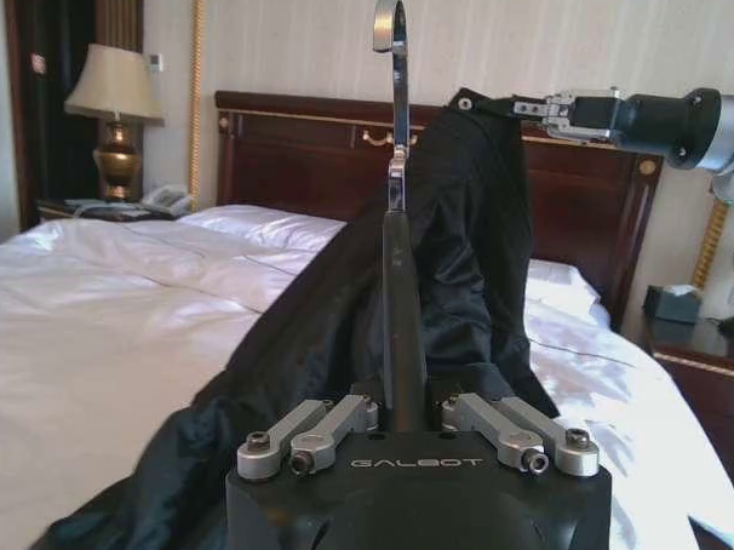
Measure how far the spot at (655,373) and the spot at (127,114) are from each other. Answer in cm.
Answer: Looks like 241 centimeters.
Of the spot at (655,373) and the spot at (108,73), which has the smaller depth?
Answer: The spot at (655,373) is in front.
depth of the spot at (127,114) relative to the spot at (686,439), how much more
Answer in cm.
Answer: Just about 156 centimeters.
If I drew a straight line from the spot at (282,130) to the spot at (563,247), how long would it be? Answer in cm.
Answer: Estimated: 133 centimeters.
Which is closer: the spot at (282,130), the spot at (555,251)?
Answer: The spot at (555,251) is in front.
